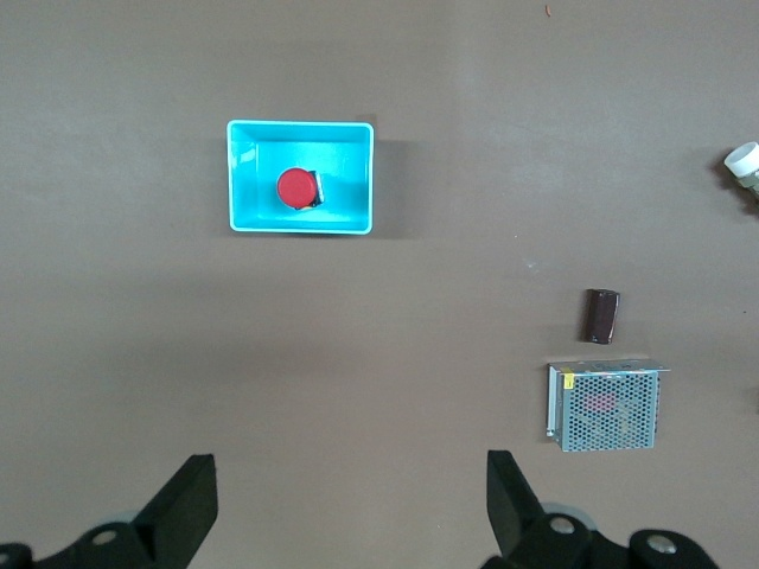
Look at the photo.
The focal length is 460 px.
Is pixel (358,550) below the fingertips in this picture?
yes

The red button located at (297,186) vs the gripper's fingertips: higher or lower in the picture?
higher

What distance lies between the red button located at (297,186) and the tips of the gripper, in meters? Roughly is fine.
0.33 m

